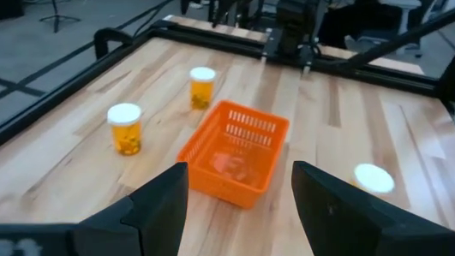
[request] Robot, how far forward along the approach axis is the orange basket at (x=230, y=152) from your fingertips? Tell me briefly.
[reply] 11.6 inches along the approach axis.
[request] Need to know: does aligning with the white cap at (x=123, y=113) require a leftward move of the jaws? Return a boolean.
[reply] true
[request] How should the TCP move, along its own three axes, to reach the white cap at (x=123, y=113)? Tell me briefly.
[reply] You'd move 5.5 inches left, 2.3 inches down and 10.5 inches forward.
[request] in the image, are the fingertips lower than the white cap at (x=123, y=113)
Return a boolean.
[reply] True.
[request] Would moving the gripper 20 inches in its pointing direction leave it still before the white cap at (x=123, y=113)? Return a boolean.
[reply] false
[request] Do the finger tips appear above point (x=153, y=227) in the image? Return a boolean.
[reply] True.
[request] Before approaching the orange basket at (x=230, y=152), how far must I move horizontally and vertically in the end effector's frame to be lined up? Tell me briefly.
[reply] Go 0.3 inches right and 5.2 inches down.
